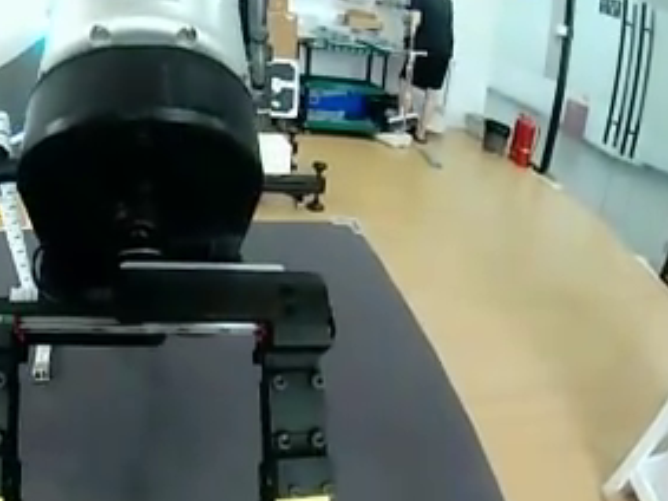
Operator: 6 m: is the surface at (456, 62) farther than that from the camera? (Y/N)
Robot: N
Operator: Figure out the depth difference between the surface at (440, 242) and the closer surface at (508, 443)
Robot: about 1.07 m
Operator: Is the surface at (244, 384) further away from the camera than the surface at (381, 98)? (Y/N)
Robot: N
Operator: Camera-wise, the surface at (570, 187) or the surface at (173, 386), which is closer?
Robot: the surface at (173, 386)
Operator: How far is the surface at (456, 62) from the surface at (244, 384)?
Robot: about 4.61 m
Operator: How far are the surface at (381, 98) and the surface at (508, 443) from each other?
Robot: about 3.07 m
